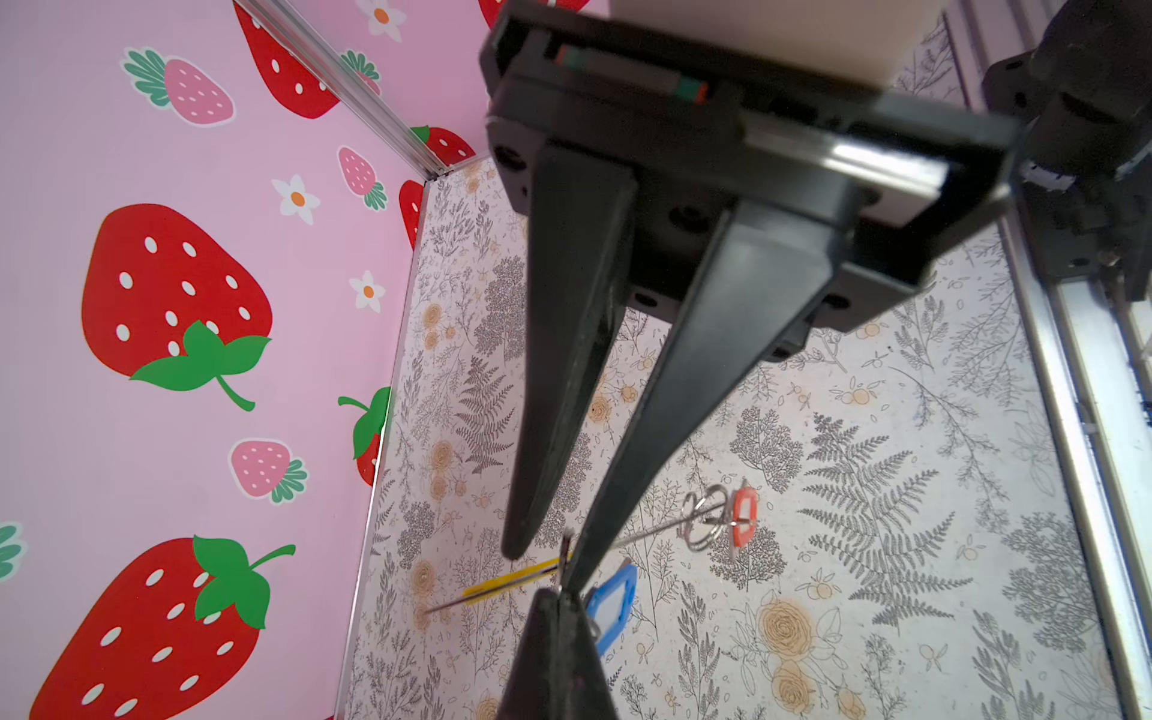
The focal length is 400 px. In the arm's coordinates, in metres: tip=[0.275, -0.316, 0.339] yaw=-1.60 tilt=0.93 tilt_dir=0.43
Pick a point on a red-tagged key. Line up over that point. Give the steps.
Red-tagged key: at (743, 512)
Going straight down, the gripper lands at: (742, 548)
Error right in the image ≈ 0.004 m
Error up in the image ≈ 0.029 m
Image right, in the arm's axes = (cos(yaw), sin(yaw)) = (cos(-1.60), sin(-1.60)) = (-0.029, -1.000)
Image up, in the arm's axes = (-sin(yaw), cos(yaw)) = (1.000, -0.029)
Move = error right × image right + error up × image up = 0.004 × (-0.029, -1.000) + 0.029 × (1.000, -0.029) = (0.029, -0.005) m
Target = tip + move = (0.275, -0.316) + (0.029, -0.005) = (0.304, -0.321) m
Distance to move = √(0.029² + (-0.005)²) = 0.029 m
Lined up before moving (within 0.02 m)? 0.029 ≥ 0.02, so no
